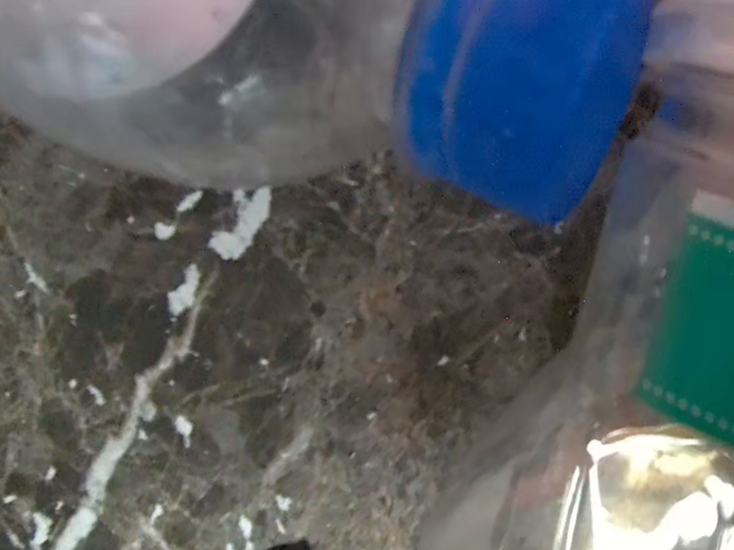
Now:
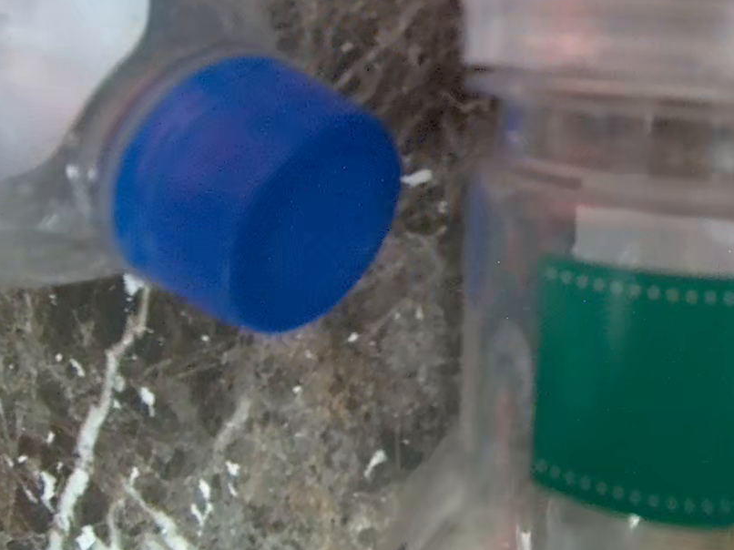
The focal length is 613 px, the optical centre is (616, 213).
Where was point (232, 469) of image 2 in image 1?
[283, 504]
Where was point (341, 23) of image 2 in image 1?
hidden
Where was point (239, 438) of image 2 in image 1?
[294, 470]
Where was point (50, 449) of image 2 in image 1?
[49, 487]
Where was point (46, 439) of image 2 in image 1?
[45, 475]
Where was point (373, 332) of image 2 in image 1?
[468, 355]
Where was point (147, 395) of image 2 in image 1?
[184, 425]
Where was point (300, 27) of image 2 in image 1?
hidden
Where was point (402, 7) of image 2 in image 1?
hidden
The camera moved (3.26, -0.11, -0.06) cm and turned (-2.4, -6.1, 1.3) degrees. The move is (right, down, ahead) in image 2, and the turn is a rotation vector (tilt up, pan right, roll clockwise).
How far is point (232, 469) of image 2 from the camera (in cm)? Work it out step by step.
In image 1: (283, 504)
Lens distortion: small, but non-square pixels can throw off triangulation
Depth ≈ 14.0 cm
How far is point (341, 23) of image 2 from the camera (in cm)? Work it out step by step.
In image 1: hidden, so can't triangulate
Depth ≈ 10.9 cm
